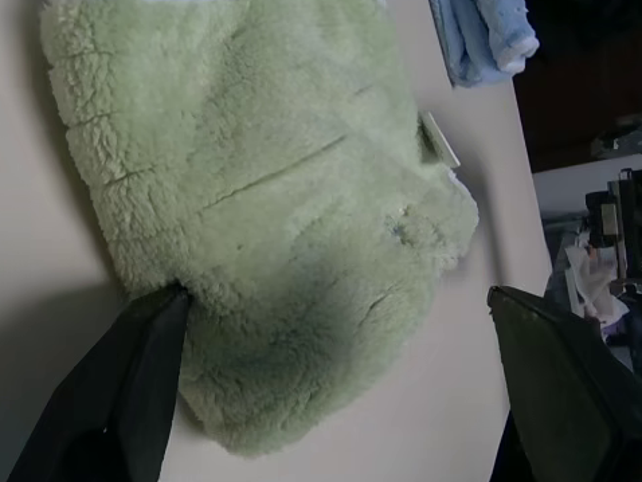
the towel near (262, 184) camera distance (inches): 5.2
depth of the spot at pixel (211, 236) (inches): 4.8
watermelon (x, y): Not visible.
